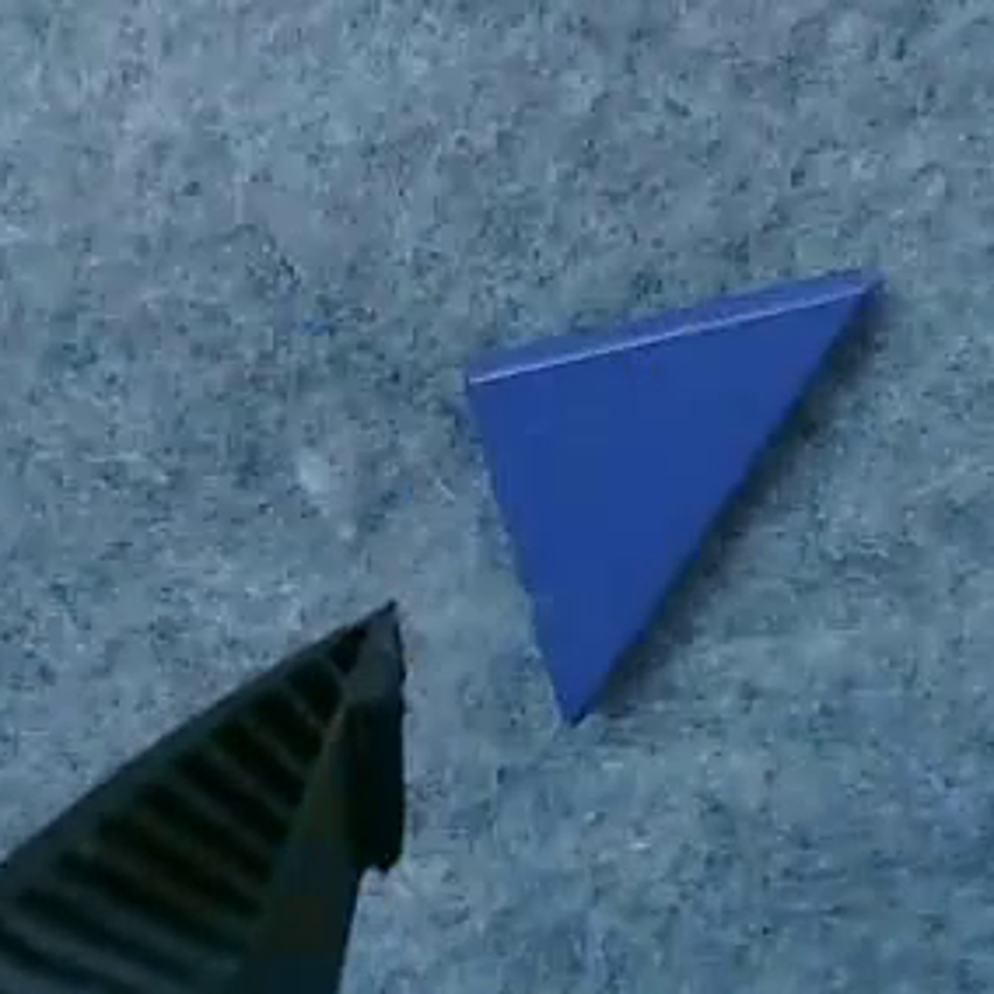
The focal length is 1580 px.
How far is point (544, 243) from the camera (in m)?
0.185
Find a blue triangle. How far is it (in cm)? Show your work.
Location: (624, 435)
Opposite edges: (506, 354), (726, 503)
Span in pixels = sqrt((726 - 506)^2 + (503 - 354)^2) = 266 px
True span: about 3.0 cm
Depth = focal length * true span / span in pixels = 1580 * 3.0 / 266 = 17.8 cm
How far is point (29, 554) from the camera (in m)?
0.202
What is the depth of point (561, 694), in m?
0.189
